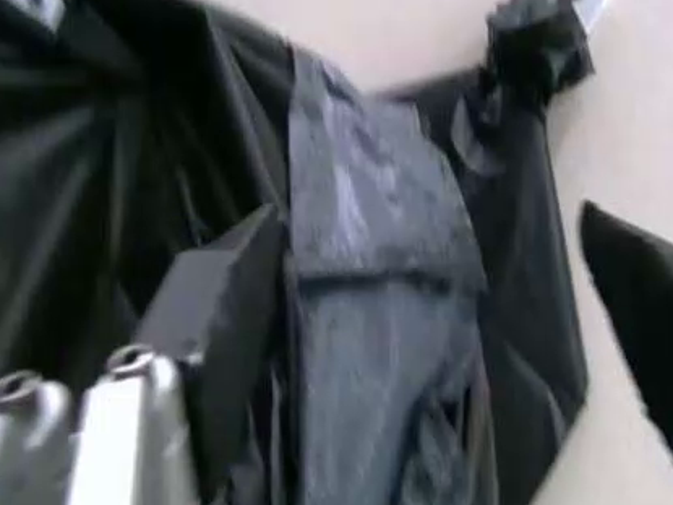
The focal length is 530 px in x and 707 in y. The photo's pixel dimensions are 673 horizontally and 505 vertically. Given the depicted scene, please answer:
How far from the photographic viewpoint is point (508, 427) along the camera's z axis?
1.258ft

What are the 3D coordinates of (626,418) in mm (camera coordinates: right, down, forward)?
(206, 88, 362)

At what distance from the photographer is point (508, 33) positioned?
37.3 centimetres

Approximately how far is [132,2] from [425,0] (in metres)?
0.313

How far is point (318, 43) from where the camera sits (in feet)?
1.669

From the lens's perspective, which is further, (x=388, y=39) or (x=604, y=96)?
(x=388, y=39)

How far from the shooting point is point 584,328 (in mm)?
383

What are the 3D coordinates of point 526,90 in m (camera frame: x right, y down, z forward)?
(0.143, -0.092, 0.386)

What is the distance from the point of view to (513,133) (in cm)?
39.7

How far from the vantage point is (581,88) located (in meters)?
0.393

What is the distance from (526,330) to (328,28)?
27.9cm

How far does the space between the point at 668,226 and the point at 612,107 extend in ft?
0.253

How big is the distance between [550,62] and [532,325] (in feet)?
0.472

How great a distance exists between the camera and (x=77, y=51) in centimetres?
20.9

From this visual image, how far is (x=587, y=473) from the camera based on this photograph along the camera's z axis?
1.220 feet

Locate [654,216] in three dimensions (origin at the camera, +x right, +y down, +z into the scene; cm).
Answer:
(22.8, -1.9, 36.2)

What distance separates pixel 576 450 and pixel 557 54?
8.50 inches

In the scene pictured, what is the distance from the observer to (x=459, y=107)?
419 mm

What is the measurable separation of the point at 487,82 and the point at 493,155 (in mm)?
45

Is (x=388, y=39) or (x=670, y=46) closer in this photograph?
(x=670, y=46)
